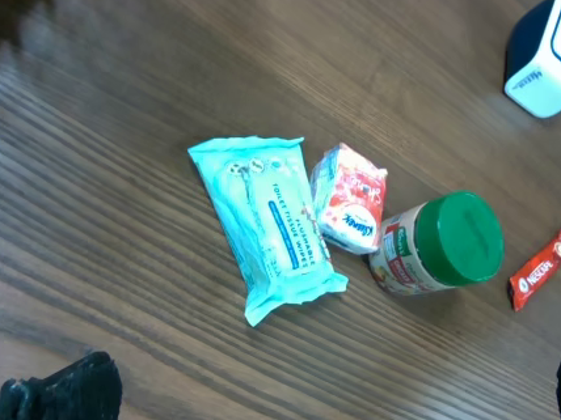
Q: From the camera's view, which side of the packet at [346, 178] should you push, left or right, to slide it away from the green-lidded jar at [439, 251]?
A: right
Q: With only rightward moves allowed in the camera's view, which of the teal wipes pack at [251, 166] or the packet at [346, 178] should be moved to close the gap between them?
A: the teal wipes pack
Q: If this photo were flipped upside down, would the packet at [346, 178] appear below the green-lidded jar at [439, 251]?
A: yes
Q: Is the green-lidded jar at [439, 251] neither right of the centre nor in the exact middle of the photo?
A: no
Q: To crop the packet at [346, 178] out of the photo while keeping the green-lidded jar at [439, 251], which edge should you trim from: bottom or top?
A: top
